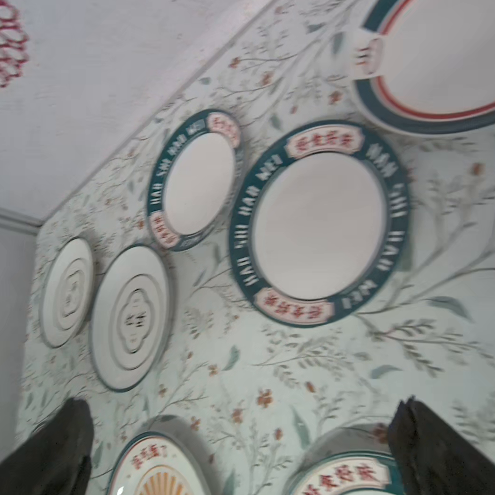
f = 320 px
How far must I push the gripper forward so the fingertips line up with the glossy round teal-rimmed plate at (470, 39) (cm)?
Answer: 24.0
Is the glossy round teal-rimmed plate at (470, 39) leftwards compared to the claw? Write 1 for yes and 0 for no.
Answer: 0
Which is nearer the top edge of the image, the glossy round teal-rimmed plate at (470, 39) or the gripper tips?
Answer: the glossy round teal-rimmed plate at (470, 39)
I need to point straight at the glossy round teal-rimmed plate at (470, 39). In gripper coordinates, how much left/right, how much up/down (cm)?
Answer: right by 18.1 and up by 11.0
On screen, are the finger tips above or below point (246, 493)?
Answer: above
